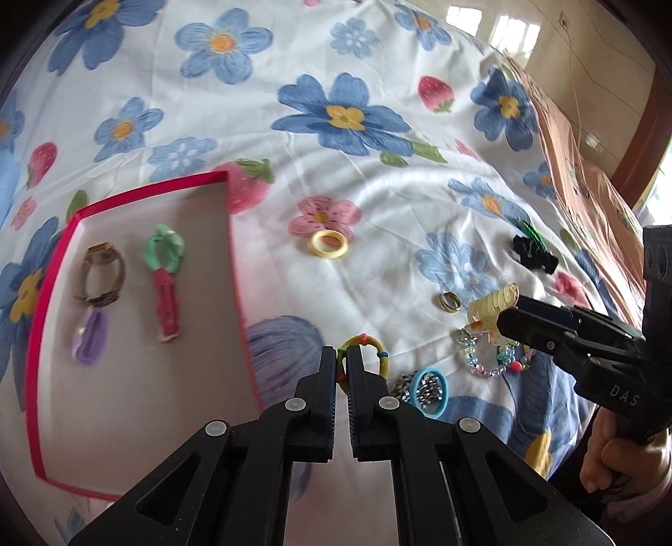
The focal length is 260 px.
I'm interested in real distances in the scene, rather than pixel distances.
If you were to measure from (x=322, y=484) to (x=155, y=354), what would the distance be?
14.5 centimetres

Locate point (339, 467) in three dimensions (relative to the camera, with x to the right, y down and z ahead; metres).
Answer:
(-0.001, 0.115, 0.137)

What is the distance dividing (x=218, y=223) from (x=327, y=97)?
1.299 feet

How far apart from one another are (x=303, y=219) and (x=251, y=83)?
1.085 ft

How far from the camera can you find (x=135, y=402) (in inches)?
4.91

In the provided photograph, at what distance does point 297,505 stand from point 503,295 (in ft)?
0.630

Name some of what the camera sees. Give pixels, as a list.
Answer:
- chain (429, 387)
- multicoloured hair tie (373, 343)
- pale yellow ring (329, 244)
- purple clip (90, 340)
- red tray (229, 235)
- beaded bracelet (492, 361)

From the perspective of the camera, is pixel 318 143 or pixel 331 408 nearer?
pixel 331 408

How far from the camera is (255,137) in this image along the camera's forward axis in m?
0.348

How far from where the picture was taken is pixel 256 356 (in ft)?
0.563

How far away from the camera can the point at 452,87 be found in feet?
1.566

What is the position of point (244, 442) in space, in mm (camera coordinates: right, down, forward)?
(-29, 47, 65)

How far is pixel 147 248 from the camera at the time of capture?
0.599 ft

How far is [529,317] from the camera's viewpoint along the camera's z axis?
0.124 meters

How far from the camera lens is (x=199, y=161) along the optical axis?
12.06 inches

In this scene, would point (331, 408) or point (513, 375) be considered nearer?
point (331, 408)

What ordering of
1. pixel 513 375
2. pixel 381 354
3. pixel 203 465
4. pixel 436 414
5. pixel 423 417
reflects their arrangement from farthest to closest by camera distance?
pixel 513 375
pixel 436 414
pixel 381 354
pixel 423 417
pixel 203 465

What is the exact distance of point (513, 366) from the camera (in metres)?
0.190
